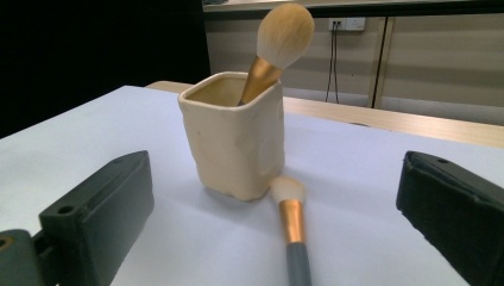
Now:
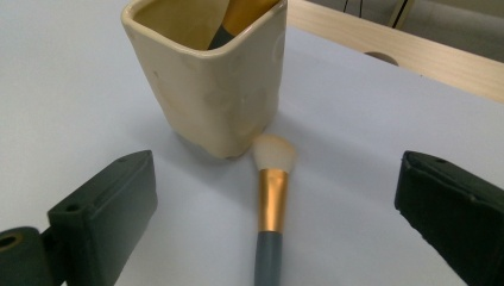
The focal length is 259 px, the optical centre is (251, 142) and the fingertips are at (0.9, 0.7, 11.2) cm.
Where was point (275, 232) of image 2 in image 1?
[300, 243]
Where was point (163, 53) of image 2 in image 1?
[208, 113]
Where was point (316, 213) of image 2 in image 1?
[332, 232]
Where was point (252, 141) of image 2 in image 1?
[269, 185]
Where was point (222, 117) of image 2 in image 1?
[247, 157]
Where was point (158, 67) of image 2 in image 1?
[201, 127]
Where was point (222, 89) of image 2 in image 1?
[247, 133]
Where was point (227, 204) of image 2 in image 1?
[255, 234]
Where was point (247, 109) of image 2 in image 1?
[264, 152]
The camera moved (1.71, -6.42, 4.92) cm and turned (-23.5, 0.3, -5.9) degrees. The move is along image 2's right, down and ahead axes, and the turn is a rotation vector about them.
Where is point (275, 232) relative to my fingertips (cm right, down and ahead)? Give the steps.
Same point in image 1: (300, 243)
Lens distortion: small
Corrected for the turn = (300, 243) rotated by (23.5, -0.3, 5.9) degrees = (291, 136)
Parallax in y = 136 - 232 = -96 px
Pixels from centre = 136 - 142 = -6 px
Depth = (focal length · move down - pixels from centre · move ahead) / parallax = (259 · (-6.42) - (-6) · 4.92) / (-96) = (-1662.78 - (-29.52)) / (-96) = -1633.26 / (-96) = 17.0 cm
Right of the camera = (x - centre x) · depth / focal length = (275 - 251) · 17.0 / 259 = 1.6 cm
Down from the camera = (y - centre y) · depth / focal length = (232 - 142) · 17.0 / 259 = 5.9 cm
Offset = (right, down, depth) - fingertips = (1.6, 5.9, 17.0) - (0.9, 0.7, 11.2) = (0.7, 5.2, 5.8) cm
Would closing now pinch that exact spot? no
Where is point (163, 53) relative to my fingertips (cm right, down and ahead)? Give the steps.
Same point in image 1: (208, 113)
Lens distortion: small
Corrected for the turn = (208, 113) rotated by (23.5, -0.3, 5.9) degrees = (210, -12)
Parallax in y = -12 - 53 = -65 px
Pixels from centre = -12 - 142 = -154 px
Depth = (focal length · move down - pixels from centre · move ahead) / parallax = (259 · (-6.42) - (-154) · 4.92) / (-65) = (-1662.78 - (-757.68)) / (-65) = -905.1 / (-65) = 13.9 cm
Right of the camera = (x - centre x) · depth / focal length = (163 - 251) · 13.9 / 259 = -4.7 cm
Down from the camera = (y - centre y) · depth / focal length = (53 - 142) · 13.9 / 259 = -4.8 cm
Offset = (right, down, depth) - fingertips = (-4.7, -4.8, 13.9) - (0.9, 0.7, 11.2) = (-5.6, -5.5, 2.7) cm
Would closing now pinch that exact spot? no
